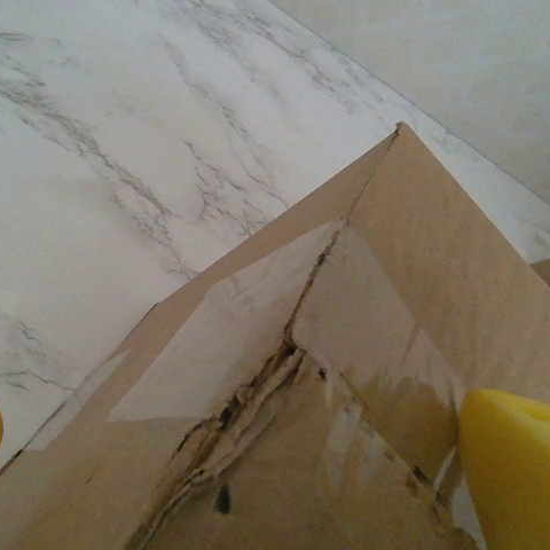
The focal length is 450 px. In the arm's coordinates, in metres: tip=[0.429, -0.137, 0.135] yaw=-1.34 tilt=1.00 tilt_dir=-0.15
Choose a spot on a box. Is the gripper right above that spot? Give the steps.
Box: pixel (276, 407)
Going straight down, the gripper lands at: (225, 412)
Error right in the image ≈ -0.008 m, after correcting for the viewing angle (in raw pixels, the point is right of the landing spot)
Error up in the image ≈ -0.001 m
Image right, in the arm's axes = (cos(yaw), sin(yaw)) = (cos(-1.34), sin(-1.34)) = (0.229, -0.973)
Image up, in the arm's axes = (-sin(yaw), cos(yaw)) = (0.973, 0.229)
Move = error right × image right + error up × image up = -0.008 × (0.229, -0.973) + (-0.001) × (0.973, 0.229) = (-0.003, 0.008) m
New position = tip + move = (0.429, -0.137) + (-0.003, 0.008) = (0.426, -0.129) m
Length of the move = √((-0.003)² + 0.008²) = 0.009 m
Lined up (within 0.02 m)? 0.009 < 0.02, so yes
